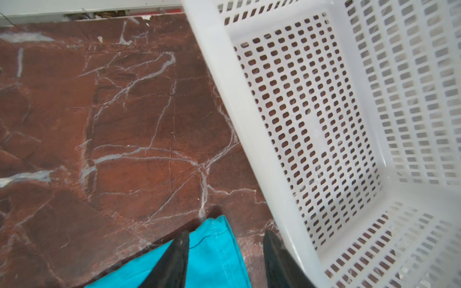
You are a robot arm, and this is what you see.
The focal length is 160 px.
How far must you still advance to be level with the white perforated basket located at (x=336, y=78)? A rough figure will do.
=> 16 cm more.
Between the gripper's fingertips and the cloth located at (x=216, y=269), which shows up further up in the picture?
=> The gripper's fingertips are further up in the picture.
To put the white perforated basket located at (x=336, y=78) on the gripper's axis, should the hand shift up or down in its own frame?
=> Move the gripper up.
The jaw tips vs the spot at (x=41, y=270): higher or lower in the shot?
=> The jaw tips are higher in the shot.
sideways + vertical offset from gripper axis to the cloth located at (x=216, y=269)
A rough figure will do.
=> You'd move 1 cm to the left and 10 cm down.
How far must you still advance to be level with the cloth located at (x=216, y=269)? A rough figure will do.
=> 4 cm more.
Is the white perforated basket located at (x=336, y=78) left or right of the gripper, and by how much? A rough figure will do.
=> 15 cm to the right, roughly.
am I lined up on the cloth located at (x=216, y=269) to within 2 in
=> no
